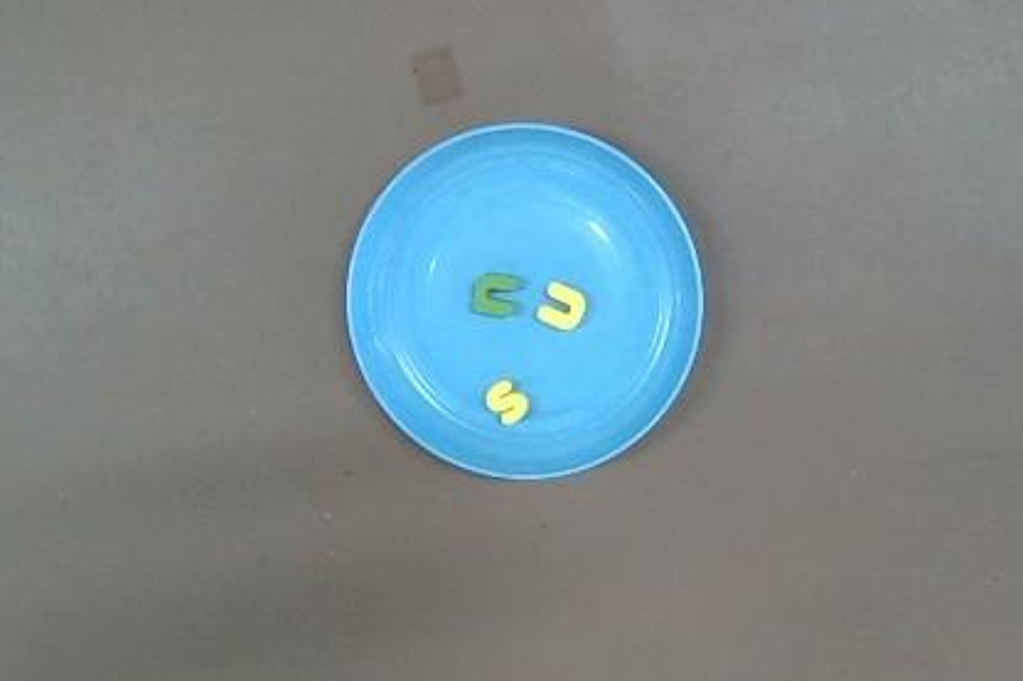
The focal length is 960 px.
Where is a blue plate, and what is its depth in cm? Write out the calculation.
Location: (539, 205)
Endpoints: (398, 176), (649, 426)
Size in the image = √((649 - 398)² + (426 - 176)²) = 354 px
True size ≈ 19.8 cm
Distance from the camera = focal length · true size / size in the image = 960 · 19.8 / 354 = 53.7 cm
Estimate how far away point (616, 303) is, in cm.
54.7
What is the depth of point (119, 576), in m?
0.581
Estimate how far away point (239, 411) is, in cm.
56.6
